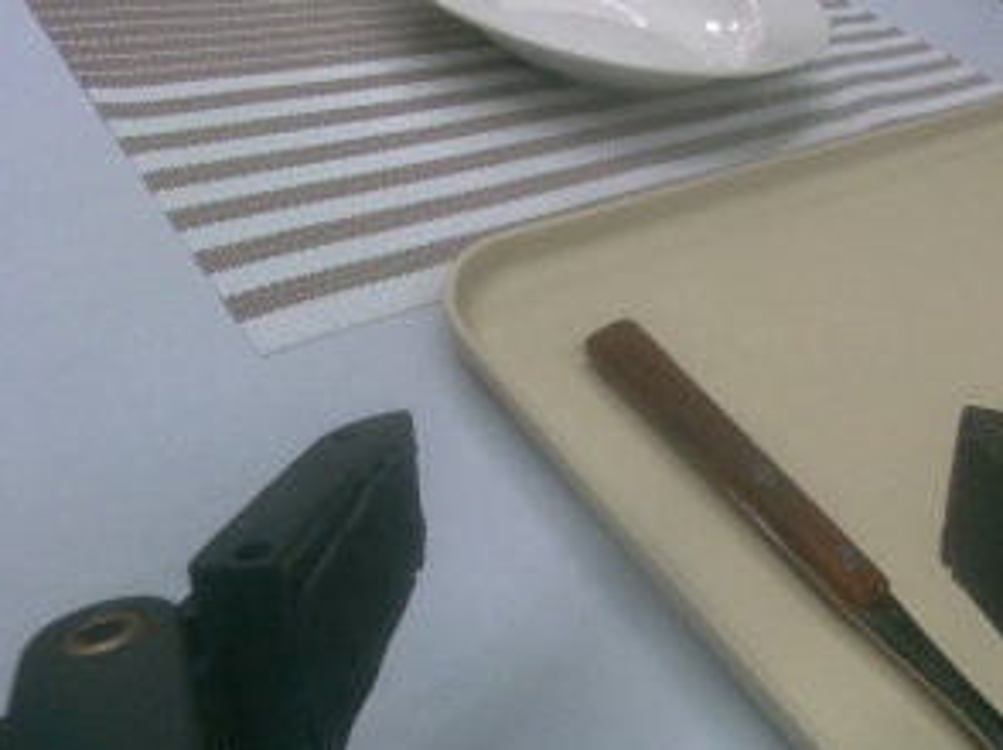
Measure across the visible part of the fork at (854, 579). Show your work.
Real size ≈ 1.3 cm
Endpoints: (832, 601), (871, 563)
Size in pixels = sqrt((871 - 832)^2 + (601 - 563)^2) = 54 px
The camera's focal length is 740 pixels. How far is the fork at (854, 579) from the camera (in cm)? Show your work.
Distance from the camera = focal length * real size / size in pixels = 740 * 1.3 / 54 = 17.8 cm
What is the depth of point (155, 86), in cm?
26.9
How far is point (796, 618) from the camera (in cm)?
16.9
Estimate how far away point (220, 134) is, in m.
0.26
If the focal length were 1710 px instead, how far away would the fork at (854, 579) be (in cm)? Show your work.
Distance from the camera = focal length * real size / size in pixels = 1710 * 1.3 / 54 = 41.2 cm
